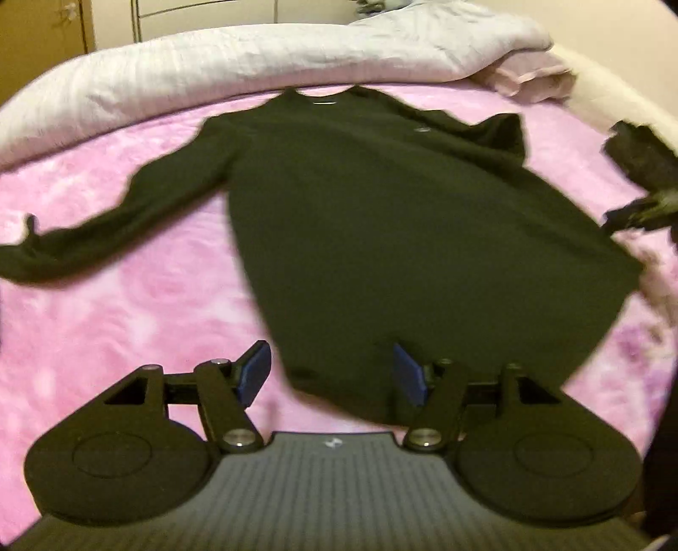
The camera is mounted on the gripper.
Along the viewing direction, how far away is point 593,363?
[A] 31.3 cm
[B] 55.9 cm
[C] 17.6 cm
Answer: [C]
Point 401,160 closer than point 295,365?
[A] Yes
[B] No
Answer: [B]
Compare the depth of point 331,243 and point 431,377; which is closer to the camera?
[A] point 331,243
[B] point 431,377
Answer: [B]
